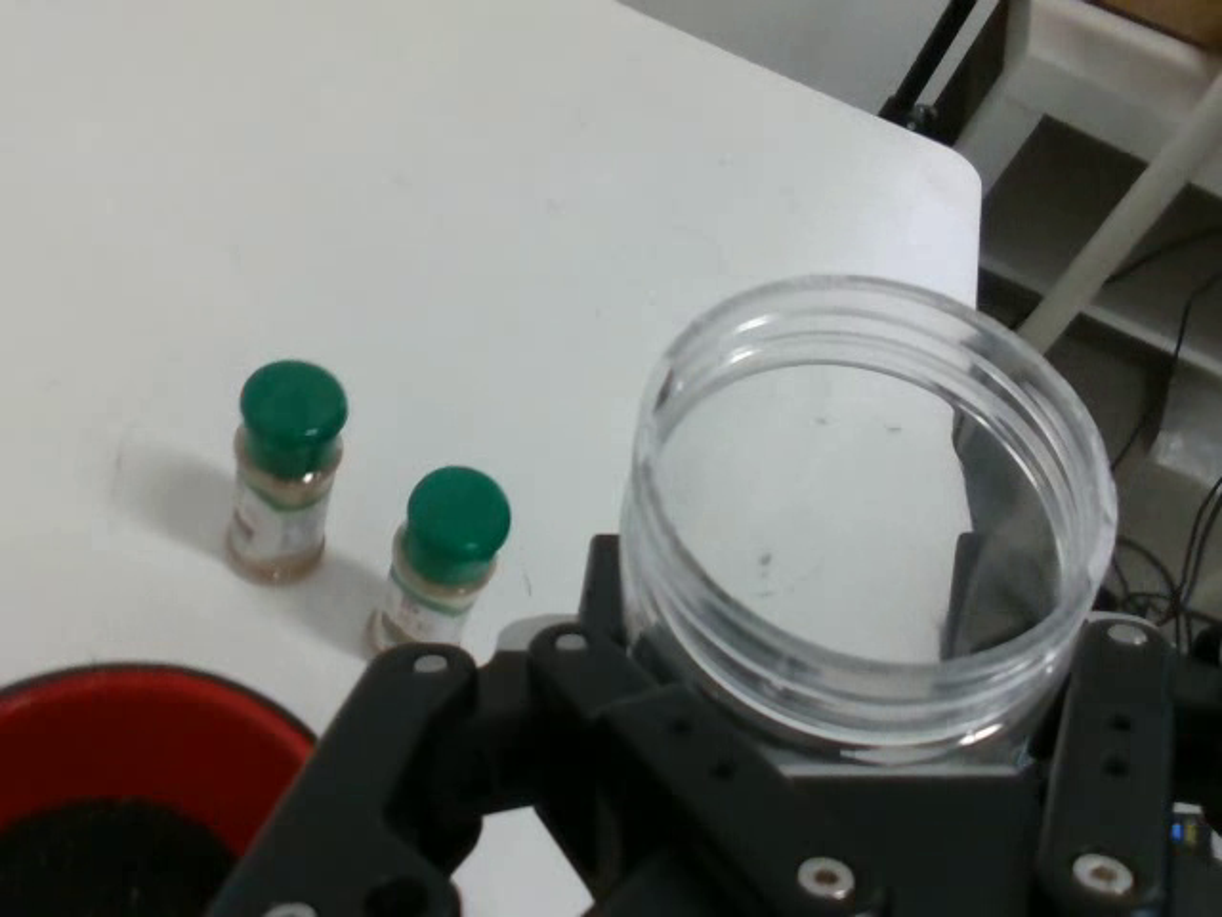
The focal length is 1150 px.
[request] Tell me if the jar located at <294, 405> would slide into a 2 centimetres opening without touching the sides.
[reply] no
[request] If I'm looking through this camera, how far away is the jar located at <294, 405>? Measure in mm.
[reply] Close to 403 millimetres.
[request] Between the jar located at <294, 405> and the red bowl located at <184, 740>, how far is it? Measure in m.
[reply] ~0.117 metres
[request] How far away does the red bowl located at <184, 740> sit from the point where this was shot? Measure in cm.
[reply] It's 38.5 centimetres away.
